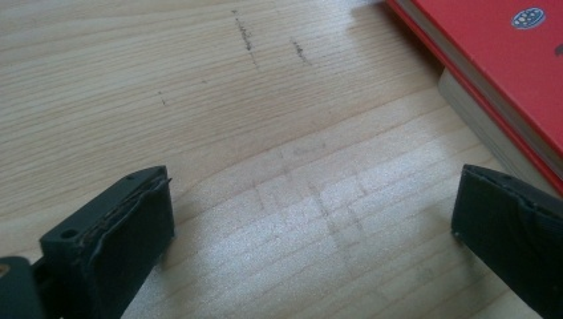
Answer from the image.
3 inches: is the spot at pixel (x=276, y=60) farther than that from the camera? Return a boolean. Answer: True
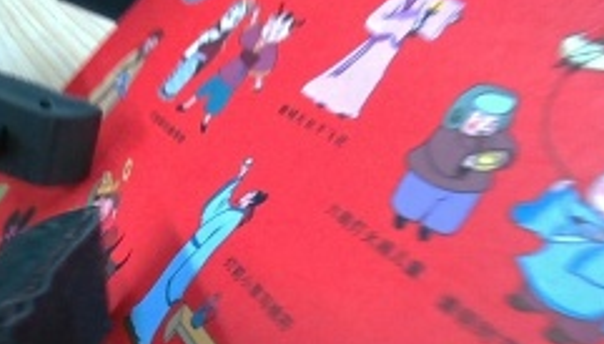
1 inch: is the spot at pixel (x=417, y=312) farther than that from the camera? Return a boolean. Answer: True
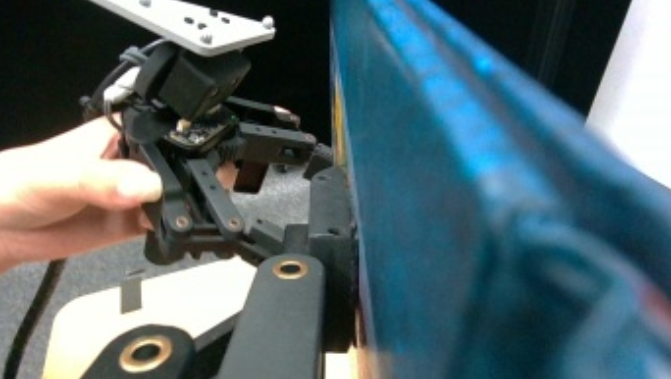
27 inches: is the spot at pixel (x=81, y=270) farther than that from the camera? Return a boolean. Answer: True
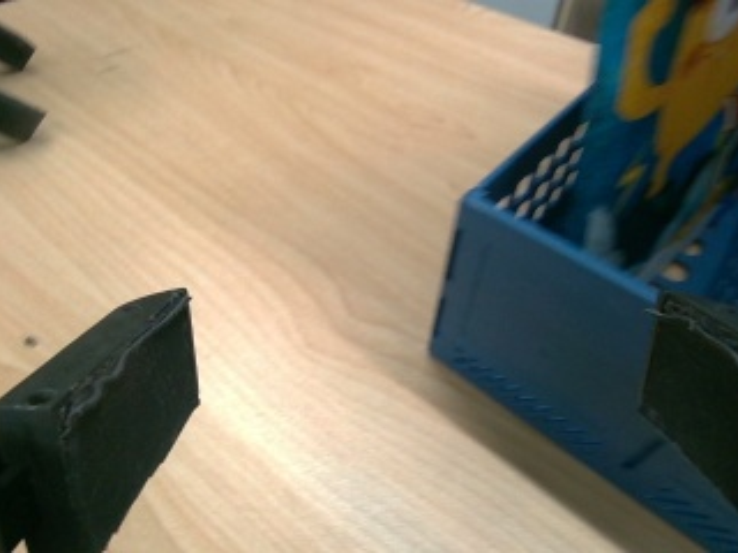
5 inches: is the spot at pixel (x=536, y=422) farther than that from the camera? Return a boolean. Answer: True
